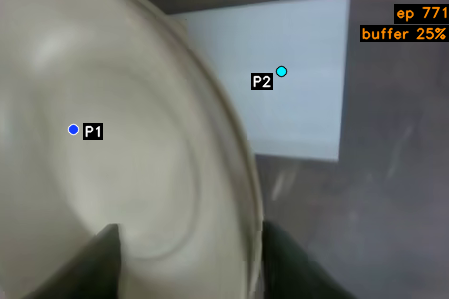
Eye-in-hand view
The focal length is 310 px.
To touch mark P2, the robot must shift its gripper 4.6 cm to the right, 3.5 cm up and 7.3 cm forward.
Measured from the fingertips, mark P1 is 11.3 cm away.
